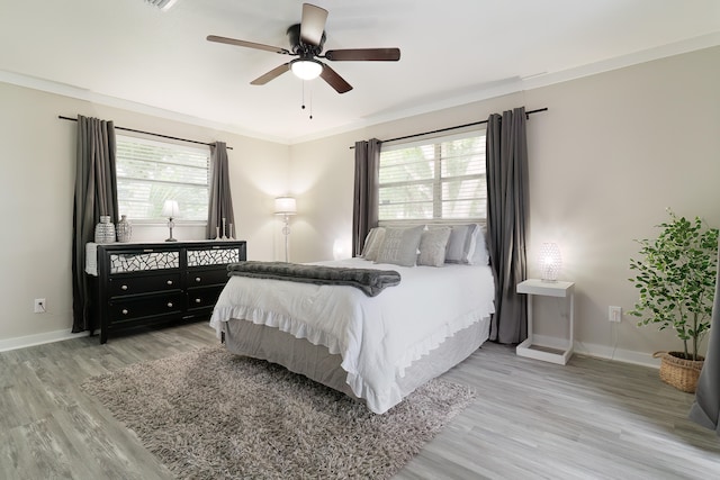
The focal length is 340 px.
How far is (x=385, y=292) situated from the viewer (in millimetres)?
2164

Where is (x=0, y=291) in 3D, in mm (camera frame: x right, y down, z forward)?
(-3439, 495, 3295)

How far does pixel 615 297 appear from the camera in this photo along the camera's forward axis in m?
3.01

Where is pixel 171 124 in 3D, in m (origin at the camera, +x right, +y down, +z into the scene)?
(-2.42, -1.49, 4.42)

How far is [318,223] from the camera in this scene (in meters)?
5.39

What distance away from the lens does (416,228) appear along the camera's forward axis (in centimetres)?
353

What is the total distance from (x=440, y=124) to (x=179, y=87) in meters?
2.89

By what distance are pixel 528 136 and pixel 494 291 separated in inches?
62.9

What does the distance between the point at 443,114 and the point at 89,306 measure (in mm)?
4458

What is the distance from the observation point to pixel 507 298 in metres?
3.41

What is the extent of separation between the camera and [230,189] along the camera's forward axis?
16.0ft

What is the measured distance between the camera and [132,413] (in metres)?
2.10

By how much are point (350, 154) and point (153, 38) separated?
273 cm

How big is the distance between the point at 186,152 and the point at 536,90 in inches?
167

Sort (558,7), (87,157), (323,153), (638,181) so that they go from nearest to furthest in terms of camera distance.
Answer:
1. (558,7)
2. (638,181)
3. (87,157)
4. (323,153)

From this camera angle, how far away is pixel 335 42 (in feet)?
9.12

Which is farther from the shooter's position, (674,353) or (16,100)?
(16,100)

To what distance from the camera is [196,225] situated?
4.65m

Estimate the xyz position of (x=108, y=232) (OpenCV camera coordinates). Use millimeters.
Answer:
(-2655, -83, 3637)

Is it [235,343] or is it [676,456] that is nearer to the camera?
[676,456]

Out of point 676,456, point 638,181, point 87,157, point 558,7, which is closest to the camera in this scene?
point 676,456

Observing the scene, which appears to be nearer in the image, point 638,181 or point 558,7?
point 558,7

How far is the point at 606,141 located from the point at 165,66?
4028 millimetres
